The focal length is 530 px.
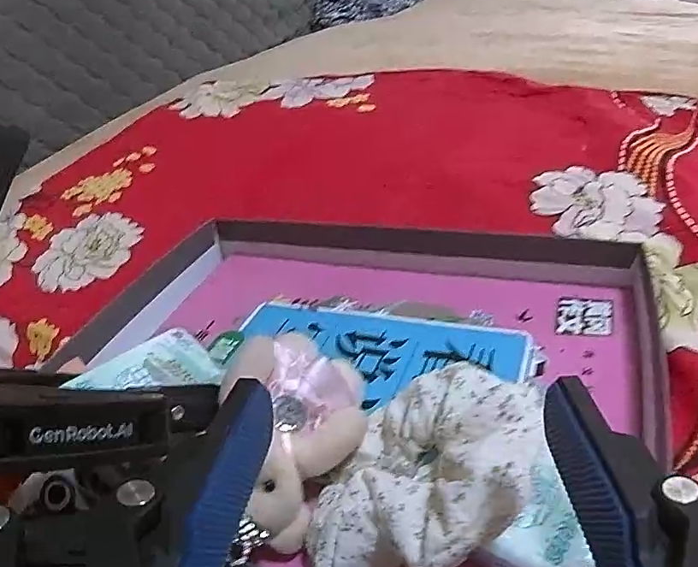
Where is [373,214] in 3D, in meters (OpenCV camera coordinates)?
(0.018, -0.053, 0.399)

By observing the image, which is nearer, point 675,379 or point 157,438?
point 157,438

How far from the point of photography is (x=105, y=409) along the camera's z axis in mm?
136

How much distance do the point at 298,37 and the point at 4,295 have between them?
106.5 centimetres

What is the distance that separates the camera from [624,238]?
0.320 m

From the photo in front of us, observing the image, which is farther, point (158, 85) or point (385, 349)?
point (158, 85)

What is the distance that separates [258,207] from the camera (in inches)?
17.01

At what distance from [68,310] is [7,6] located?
1.860ft

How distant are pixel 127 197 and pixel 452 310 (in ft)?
1.151

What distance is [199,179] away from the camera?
1.624 feet

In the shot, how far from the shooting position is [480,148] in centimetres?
45.0

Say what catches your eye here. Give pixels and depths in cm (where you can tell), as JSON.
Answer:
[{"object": "light blue packet", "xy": [547, 542], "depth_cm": 14.6}, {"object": "red floral blanket", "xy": [461, 149], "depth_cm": 45.2}, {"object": "small plush bunny", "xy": [290, 457], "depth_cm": 19.3}, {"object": "tray", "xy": [418, 239], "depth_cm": 32.7}, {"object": "bed", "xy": [589, 29]}, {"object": "floral scrunchie", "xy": [444, 465], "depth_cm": 15.0}]

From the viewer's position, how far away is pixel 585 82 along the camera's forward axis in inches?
23.34

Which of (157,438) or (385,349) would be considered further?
(385,349)

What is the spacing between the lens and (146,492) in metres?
0.081

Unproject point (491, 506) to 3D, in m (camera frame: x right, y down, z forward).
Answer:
(0.037, 0.061, 0.130)

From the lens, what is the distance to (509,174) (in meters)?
0.407

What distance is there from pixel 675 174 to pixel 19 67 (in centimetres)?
83.3
